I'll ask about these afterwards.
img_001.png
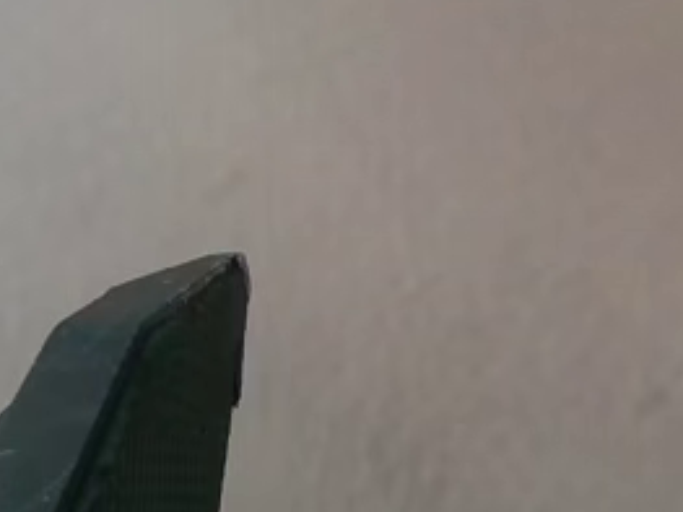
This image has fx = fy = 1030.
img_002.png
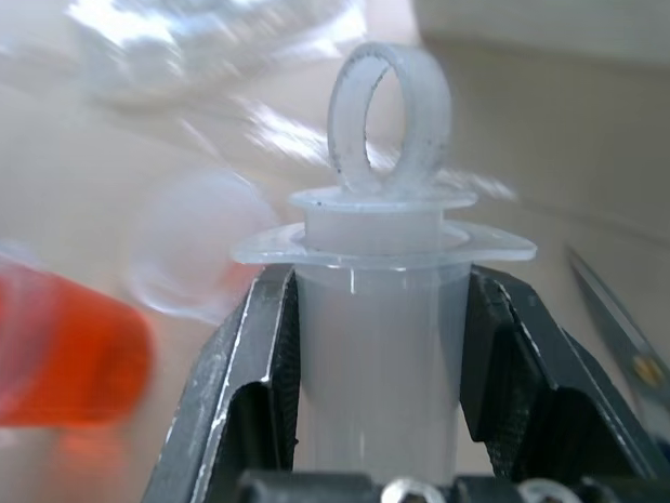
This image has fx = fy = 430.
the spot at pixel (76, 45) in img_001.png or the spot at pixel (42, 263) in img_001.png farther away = spot at pixel (76, 45) in img_001.png
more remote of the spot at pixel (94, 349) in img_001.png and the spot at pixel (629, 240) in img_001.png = spot at pixel (629, 240) in img_001.png
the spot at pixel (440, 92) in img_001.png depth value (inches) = 7.1
